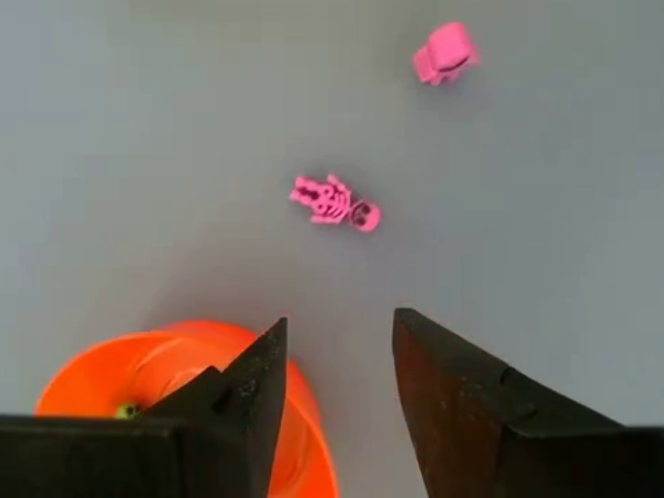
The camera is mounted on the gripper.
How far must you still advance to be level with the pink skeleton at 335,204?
It's 0.071 meters.
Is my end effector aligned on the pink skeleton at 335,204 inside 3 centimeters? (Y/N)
Y
